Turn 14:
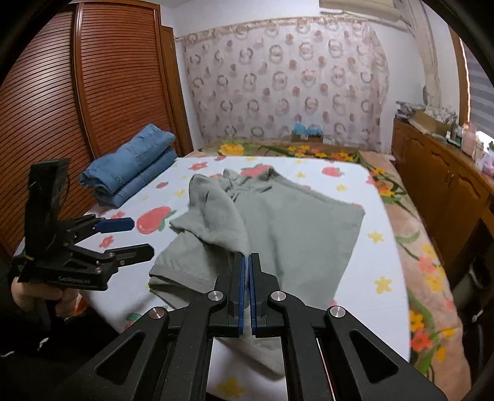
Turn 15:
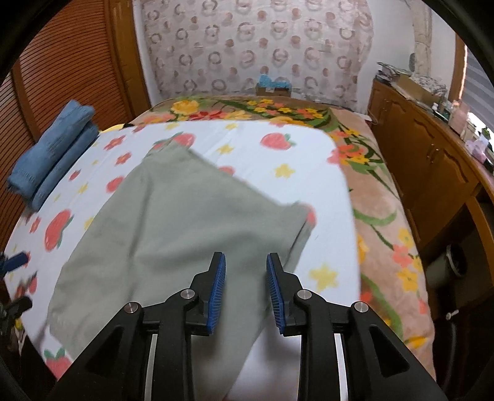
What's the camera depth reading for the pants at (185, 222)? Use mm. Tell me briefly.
Estimated at 185 mm.
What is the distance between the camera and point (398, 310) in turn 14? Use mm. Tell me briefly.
Estimated at 138 mm.
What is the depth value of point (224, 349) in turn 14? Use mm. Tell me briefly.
160 mm.
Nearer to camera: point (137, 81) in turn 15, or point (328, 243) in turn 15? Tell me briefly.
Point (328, 243) in turn 15 is nearer the lens.
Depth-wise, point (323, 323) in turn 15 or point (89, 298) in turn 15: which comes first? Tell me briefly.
It's point (323, 323) in turn 15.
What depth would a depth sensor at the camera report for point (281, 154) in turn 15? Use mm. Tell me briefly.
That's 269 mm.
